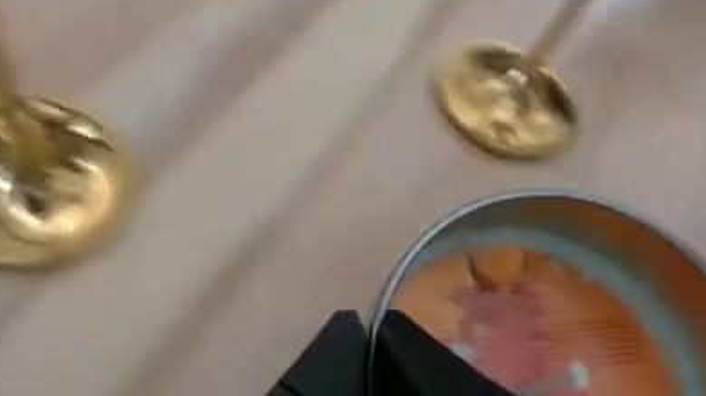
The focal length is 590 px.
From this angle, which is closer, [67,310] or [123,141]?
[67,310]

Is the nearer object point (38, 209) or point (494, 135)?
point (38, 209)

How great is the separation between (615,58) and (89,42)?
0.29 m

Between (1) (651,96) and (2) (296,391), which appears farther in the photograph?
(1) (651,96)

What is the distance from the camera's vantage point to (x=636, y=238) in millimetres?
140

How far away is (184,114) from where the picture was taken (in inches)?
9.44

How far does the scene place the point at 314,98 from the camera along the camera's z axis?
268 mm

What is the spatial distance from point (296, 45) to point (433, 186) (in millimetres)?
95

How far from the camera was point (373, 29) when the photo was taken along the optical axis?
30.8 cm

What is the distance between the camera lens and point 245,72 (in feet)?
0.86

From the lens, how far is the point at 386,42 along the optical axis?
0.30m

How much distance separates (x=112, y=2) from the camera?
26.3 centimetres

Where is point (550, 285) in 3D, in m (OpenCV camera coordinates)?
(0.045, 0.021, 0.139)

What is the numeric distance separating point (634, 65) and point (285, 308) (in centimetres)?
27.1

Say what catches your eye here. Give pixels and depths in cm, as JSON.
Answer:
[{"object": "orange wax jar", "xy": [575, 339], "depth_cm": 13.4}]

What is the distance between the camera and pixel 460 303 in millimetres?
130

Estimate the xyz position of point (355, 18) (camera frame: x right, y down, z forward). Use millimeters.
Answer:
(0, -92, 308)

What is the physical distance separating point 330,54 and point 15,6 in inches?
5.63
